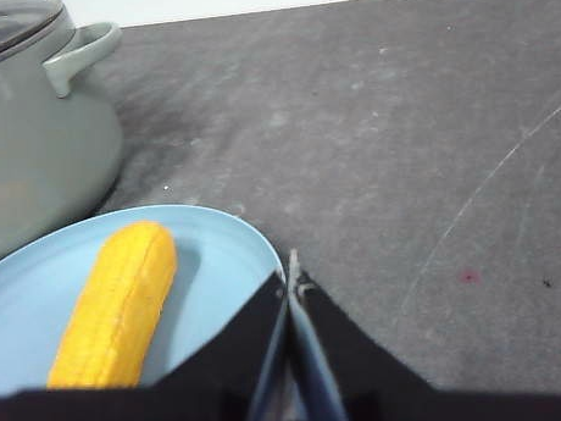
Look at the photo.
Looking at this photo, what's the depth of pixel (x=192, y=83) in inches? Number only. 23.5
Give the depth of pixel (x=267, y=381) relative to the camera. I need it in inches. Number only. 3.8
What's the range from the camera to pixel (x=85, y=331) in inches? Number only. 10.2
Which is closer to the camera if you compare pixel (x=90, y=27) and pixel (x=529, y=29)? pixel (x=90, y=27)
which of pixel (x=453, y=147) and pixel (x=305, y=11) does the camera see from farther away pixel (x=305, y=11)
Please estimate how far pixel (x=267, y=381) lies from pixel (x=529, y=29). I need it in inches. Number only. 21.5
